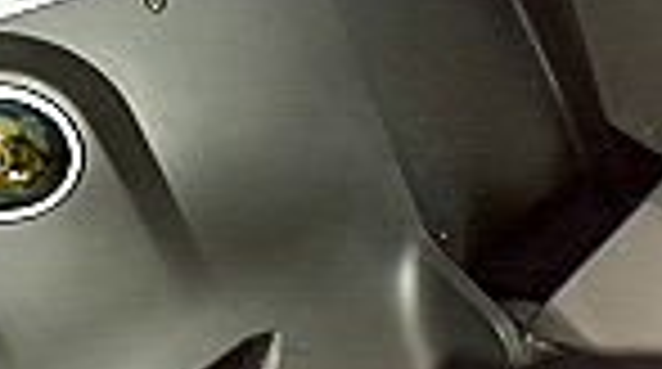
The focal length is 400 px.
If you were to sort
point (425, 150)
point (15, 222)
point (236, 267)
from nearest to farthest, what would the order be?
point (15, 222) < point (236, 267) < point (425, 150)

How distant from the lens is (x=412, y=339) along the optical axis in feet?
0.786

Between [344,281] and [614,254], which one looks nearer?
[614,254]

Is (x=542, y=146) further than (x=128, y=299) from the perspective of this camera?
Yes

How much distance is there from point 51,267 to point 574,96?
367 millimetres

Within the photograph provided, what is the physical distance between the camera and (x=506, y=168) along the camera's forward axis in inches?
12.17

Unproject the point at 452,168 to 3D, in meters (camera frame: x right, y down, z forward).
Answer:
(0.087, -0.011, 0.291)

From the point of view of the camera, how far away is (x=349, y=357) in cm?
22.5

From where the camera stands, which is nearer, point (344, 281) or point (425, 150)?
point (344, 281)

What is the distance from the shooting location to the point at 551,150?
0.327m

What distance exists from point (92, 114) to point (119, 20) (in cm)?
4.7

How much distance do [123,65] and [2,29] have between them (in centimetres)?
4.6

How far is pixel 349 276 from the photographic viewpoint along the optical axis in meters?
0.225

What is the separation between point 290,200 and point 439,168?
12.4 centimetres

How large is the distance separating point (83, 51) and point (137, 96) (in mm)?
28

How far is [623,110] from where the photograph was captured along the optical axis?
334 mm

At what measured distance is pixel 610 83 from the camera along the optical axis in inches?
12.83

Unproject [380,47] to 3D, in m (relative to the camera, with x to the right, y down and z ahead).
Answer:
(0.035, -0.096, 0.286)

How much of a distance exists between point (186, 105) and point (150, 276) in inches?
3.22

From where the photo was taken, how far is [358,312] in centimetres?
22.7

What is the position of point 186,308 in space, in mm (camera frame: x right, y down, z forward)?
(-68, 59, 189)

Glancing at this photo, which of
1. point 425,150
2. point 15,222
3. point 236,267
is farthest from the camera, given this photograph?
point 425,150

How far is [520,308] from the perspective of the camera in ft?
0.787
